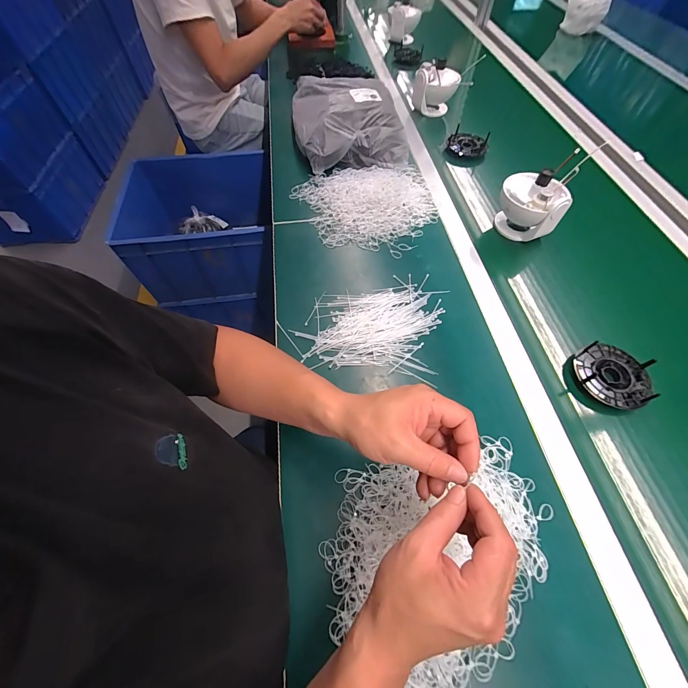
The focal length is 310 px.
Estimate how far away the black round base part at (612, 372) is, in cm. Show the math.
Opposite edges: (564, 364), (659, 394)
Real span ≈ 14.5 cm
Span in the image = √((659 − 564)² + (394 − 364)²) = 100 px
Distance = focal length × real span / span in the image = 310 × 14.5 / 100 = 45.0 cm
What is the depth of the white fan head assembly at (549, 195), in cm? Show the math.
Opposite edges: (493, 226), (608, 143)
Real span ≈ 27.0 cm
Span in the image = √((608 − 493)² + (226 − 143)²) = 142 px
Distance = focal length × real span / span in the image = 310 × 27.0 / 142 = 58.9 cm
